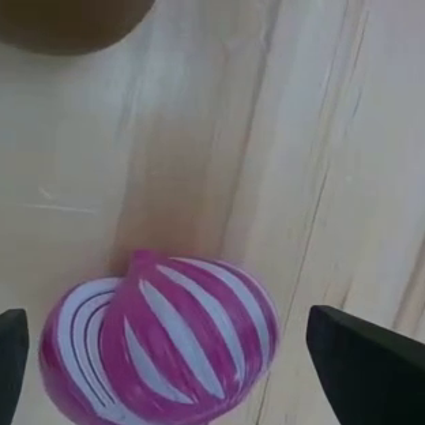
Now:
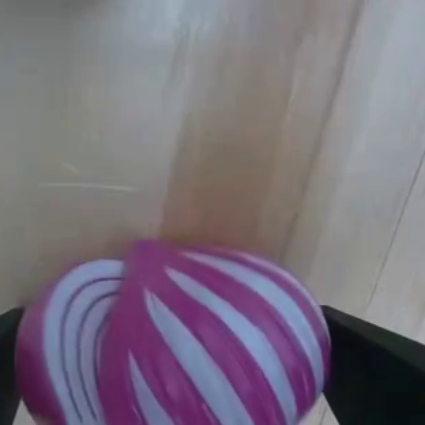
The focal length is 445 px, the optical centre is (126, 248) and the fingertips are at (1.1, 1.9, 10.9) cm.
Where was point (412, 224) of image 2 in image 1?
[318, 240]
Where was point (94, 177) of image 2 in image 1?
[63, 201]
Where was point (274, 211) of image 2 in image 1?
[208, 228]
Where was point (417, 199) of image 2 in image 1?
[322, 217]
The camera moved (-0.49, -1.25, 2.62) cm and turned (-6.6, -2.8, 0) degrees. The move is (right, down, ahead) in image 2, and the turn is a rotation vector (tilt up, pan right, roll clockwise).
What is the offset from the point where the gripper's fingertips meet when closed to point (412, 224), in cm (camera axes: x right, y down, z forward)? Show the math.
Same point in image 1: (318, 240)
Lens distortion: small
With the camera's turn undone = (318, 240) rotated by (6.6, 2.8, 0) degrees = (346, 188)
Disparity in x = 346 − 412 = -66 px
Pixels from centre = 346 − 126 = 220 px
Depth = (focal length × move right − pixels from centre × move ahead) ÷ disparity = (445 × (-0.49) − 220 × 2.62) ÷ (-66) = (-218.05 − 576.4) ÷ (-66) = -794.45 ÷ (-66) = 12.0 cm
Right of the camera = (x − centre x) × depth ÷ focal length = (412 − 126) × 12.0 ÷ 445 = 7.7 cm
Down from the camera = (y − centre y) × depth ÷ focal length = (224 − 248) × 12.0 ÷ 445 = -0.6 cm
Offset = (right, down, depth) − fingertips = (7.7, -0.6, 12.0) − (1.1, 1.9, 10.9) = (6.6, -2.5, 1.1) cm
Would the fingertips close on that exact spot? no
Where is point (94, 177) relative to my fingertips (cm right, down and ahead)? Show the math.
Same point in image 1: (63, 201)
Lens distortion: small
With the camera's turn undone = (63, 201) rotated by (6.6, 2.8, 0) degrees = (84, 149)
Disparity in y = 149 − 177 = -28 px
Pixels from centre = 149 − 248 = -99 px
Depth = (focal length × move down − pixels from centre × move ahead) ÷ disparity = (445 × (-1.25) − (-99) × 2.62) ÷ (-28) = (-556.25 − (-259.38)) ÷ (-28) = -296.87 ÷ (-28) = 10.6 cm
Right of the camera = (x − centre x) × depth ÷ focal length = (94 − 126) × 10.6 ÷ 445 = -0.8 cm
Down from the camera = (y − centre y) × depth ÷ focal length = (177 − 248) × 10.6 ÷ 445 = -1.7 cm
Offset = (right, down, depth) − fingertips = (-0.8, -1.7, 10.6) − (1.1, 1.9, 10.9) = (-1.9, -3.6, -0.3) cm
Would the fingertips close on that exact spot? no
